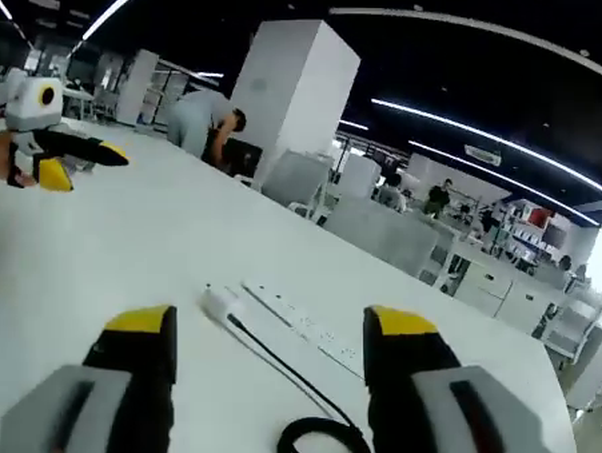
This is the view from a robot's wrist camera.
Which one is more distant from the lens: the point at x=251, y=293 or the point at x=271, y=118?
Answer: The point at x=271, y=118
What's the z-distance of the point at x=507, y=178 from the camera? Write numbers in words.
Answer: Four hundred eighty-nine centimetres
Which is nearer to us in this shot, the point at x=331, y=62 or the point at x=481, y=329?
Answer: The point at x=481, y=329
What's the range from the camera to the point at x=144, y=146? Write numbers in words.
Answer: One hundred thirty-six centimetres
